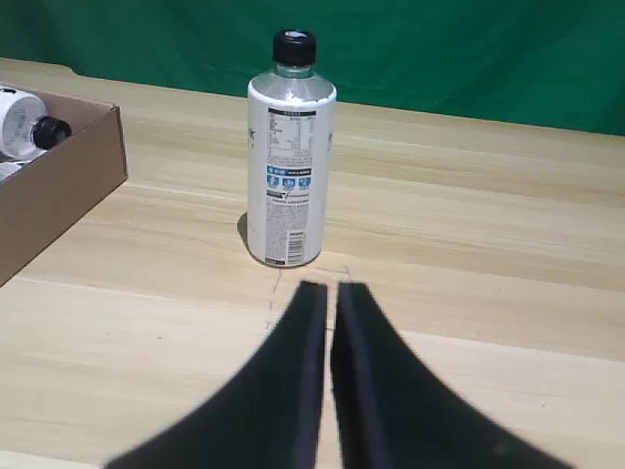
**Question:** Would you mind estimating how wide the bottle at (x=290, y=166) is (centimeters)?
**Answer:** Roughly 6.1 centimeters

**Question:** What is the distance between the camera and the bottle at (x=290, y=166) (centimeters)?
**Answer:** Roughly 40.1 centimeters

